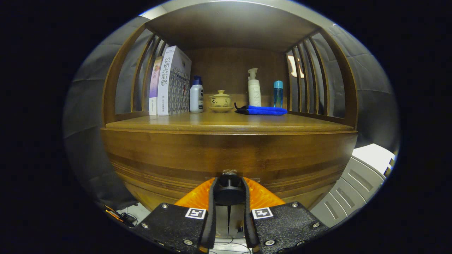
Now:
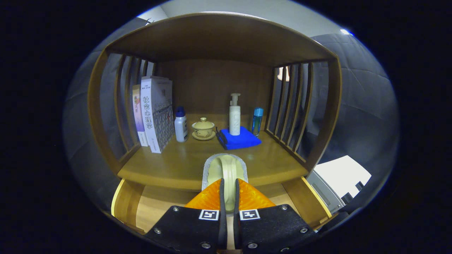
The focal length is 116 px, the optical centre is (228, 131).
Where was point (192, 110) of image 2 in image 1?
[210, 91]
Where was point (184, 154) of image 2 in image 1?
[196, 115]
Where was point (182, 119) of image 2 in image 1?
[198, 86]
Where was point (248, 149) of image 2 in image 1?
[272, 117]
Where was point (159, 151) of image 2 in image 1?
[166, 113]
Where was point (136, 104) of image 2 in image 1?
[155, 71]
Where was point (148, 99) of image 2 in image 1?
[169, 59]
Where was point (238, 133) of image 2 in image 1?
[259, 105]
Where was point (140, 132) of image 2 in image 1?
[151, 98]
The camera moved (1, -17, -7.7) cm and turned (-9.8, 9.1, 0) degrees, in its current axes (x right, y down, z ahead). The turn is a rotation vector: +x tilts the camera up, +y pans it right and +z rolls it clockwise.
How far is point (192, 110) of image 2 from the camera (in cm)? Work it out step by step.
Same point in image 1: (210, 91)
Lens distortion: too large to triangulate
Estimated depth ≈ 47.4 cm
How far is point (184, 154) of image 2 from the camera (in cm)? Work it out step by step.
Same point in image 1: (196, 115)
Lens distortion: too large to triangulate
Estimated depth ≈ 32.4 cm
